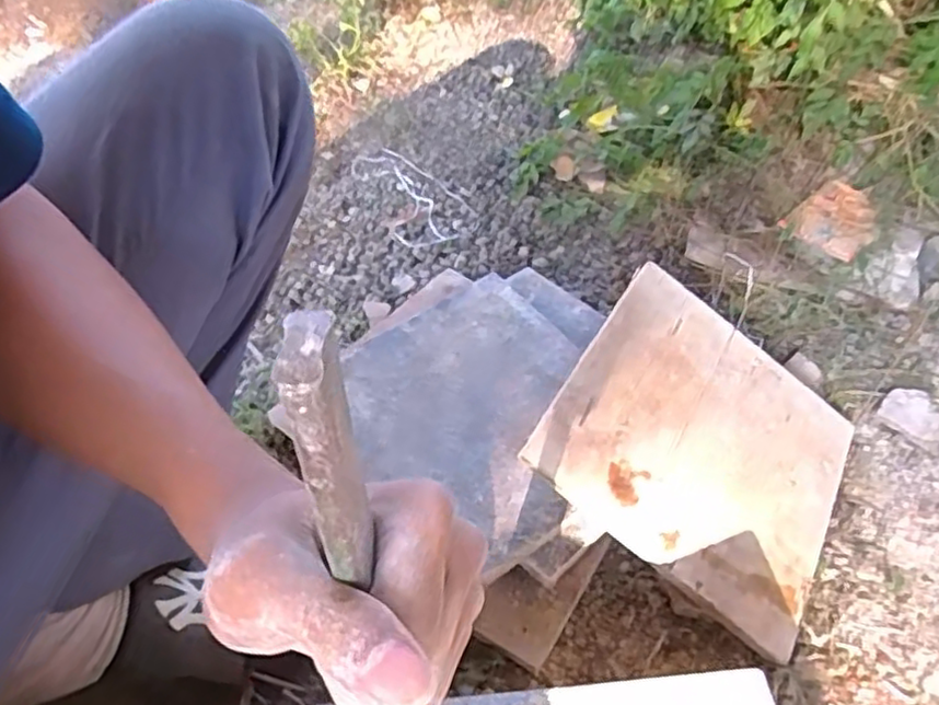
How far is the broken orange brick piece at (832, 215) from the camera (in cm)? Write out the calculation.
Edge pixels: (807, 244), (865, 192)
Physical size: about 8.8 cm
Size in pixels = sqrt((865 - 807)^2 + (244 - 192)^2) = 78 px
Focal length: about 730 px
Depth = focal length * physical size / size in pixels = 730 * 8.8 / 78 = 82.4 cm
